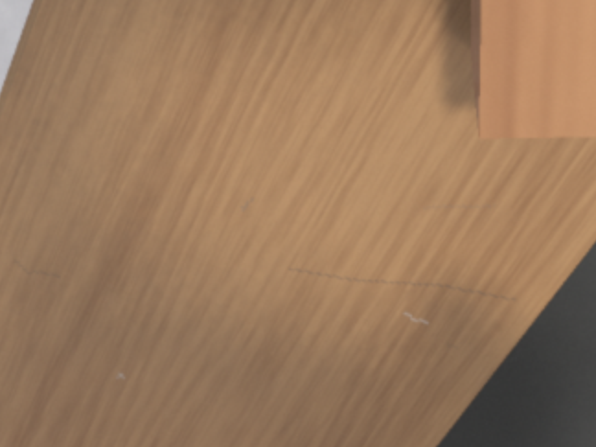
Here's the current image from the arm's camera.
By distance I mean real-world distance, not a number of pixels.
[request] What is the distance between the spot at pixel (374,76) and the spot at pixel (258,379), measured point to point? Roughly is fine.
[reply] Approximately 3 in.
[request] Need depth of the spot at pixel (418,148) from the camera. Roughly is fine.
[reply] Depth: 9 in.
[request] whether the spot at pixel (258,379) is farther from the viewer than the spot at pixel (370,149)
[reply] Yes.
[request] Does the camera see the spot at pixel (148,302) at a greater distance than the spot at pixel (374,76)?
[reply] Yes.
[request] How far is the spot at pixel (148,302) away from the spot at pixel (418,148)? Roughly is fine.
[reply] Around 3 in, point to point.
